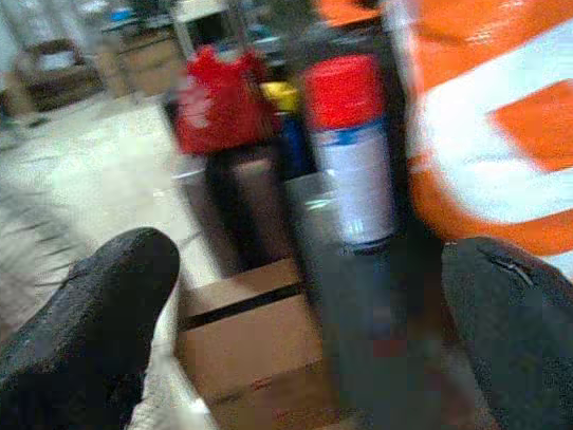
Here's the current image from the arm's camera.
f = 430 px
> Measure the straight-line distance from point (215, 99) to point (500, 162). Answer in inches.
approx 27.8 in
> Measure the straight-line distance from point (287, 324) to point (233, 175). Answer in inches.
approx 12.9 in
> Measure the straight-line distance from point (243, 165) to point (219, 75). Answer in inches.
approx 7.7 in
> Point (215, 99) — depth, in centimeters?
That's 91.2 cm.
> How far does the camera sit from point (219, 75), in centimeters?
I'd estimate 90.3 cm.
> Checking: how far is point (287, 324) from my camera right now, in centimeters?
I'd estimate 83.3 cm.
